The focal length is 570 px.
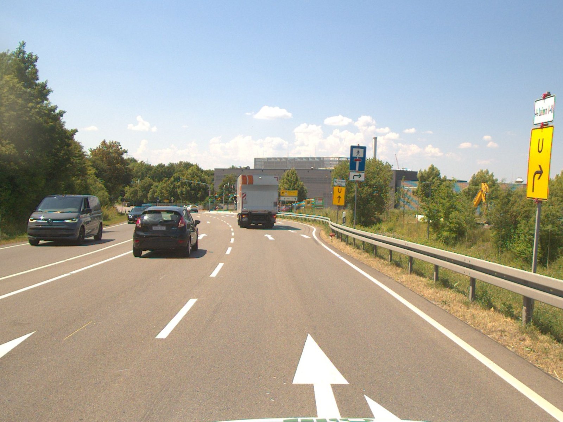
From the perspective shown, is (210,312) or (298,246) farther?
(298,246)

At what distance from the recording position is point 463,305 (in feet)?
29.3

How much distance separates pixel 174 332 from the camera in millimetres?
7017

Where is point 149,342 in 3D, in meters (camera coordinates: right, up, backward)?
(-1.49, -1.41, -6.47)

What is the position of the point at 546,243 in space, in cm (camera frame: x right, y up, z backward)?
(1409, -165, -2986)

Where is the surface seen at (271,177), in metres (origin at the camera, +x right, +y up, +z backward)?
(-0.67, 2.13, -38.24)

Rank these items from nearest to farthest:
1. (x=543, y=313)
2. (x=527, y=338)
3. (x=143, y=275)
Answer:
(x=527, y=338)
(x=543, y=313)
(x=143, y=275)

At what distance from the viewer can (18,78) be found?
33243 millimetres

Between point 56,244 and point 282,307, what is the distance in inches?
642

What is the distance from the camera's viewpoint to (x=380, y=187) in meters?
61.9

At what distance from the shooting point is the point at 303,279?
469 inches

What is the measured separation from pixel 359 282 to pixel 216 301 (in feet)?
11.8

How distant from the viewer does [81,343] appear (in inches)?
252

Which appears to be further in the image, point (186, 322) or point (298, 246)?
point (298, 246)

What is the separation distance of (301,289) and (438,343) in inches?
169

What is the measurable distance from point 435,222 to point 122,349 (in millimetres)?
39267

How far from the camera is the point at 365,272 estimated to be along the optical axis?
43.9 feet

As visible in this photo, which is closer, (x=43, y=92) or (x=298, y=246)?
(x=298, y=246)

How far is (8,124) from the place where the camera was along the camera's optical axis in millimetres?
31098

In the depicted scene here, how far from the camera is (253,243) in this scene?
23557 millimetres

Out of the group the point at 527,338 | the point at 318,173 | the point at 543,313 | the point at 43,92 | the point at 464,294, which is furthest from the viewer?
the point at 43,92

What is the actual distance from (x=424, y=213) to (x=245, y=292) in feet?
114

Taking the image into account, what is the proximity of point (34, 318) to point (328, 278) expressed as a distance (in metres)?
6.18
